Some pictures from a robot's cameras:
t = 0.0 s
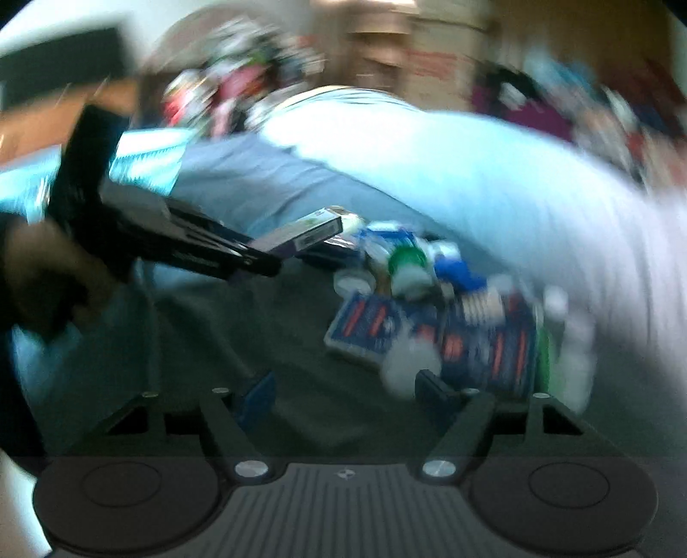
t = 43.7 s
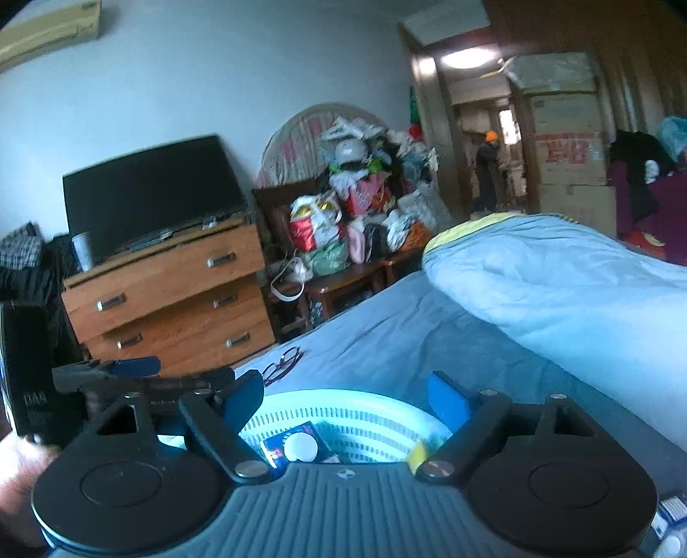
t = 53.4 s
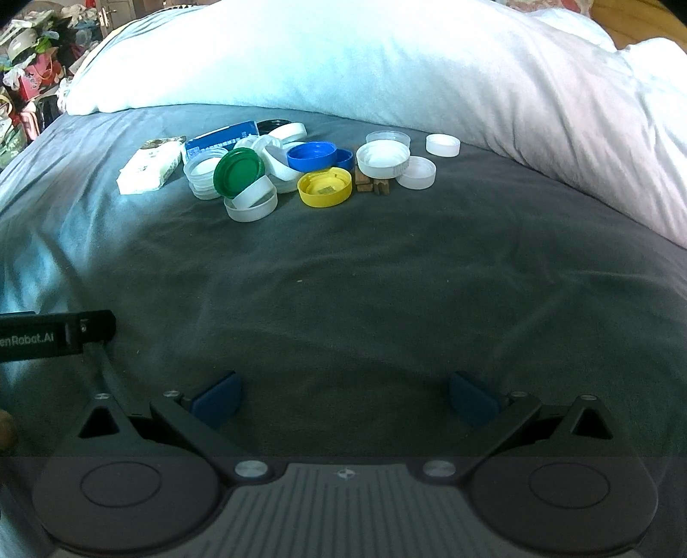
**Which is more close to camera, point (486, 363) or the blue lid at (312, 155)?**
point (486, 363)

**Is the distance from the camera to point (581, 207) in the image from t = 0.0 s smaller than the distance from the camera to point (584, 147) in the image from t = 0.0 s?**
Yes

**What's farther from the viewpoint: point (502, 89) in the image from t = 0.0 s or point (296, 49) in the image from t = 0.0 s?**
point (296, 49) in the image from t = 0.0 s

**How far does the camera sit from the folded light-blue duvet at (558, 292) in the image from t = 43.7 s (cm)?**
Roughly 59cm from the viewpoint.

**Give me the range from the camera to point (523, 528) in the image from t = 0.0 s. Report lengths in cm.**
The depth is 4cm.

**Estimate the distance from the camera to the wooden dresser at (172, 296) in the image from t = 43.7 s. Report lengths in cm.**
About 109cm.

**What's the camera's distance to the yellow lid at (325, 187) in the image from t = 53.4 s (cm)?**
It's roughly 24cm from the lens.

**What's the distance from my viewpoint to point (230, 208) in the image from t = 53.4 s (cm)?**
Looks like 22cm.

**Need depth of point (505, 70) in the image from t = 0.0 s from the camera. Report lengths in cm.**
The depth is 126cm.

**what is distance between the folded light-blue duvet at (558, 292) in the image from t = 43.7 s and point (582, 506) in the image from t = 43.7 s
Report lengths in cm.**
69cm

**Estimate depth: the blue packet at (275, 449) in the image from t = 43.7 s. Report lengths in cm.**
Roughly 37cm.

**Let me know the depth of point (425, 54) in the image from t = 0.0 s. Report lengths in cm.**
About 140cm.

